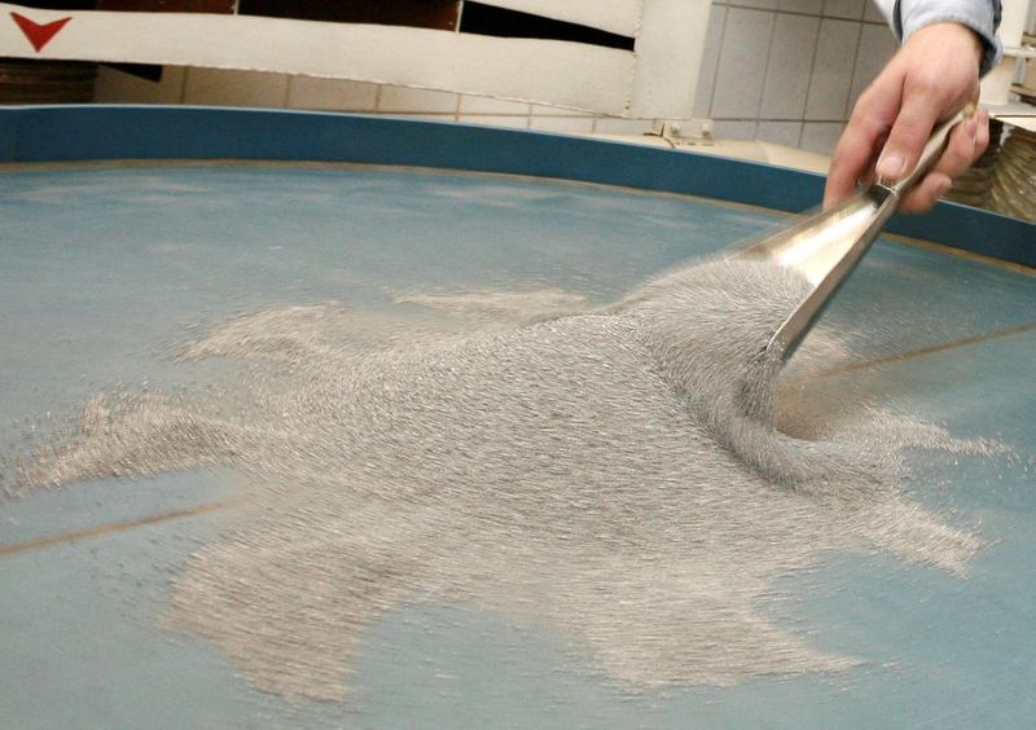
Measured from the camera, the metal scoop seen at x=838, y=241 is 1.2 m away.
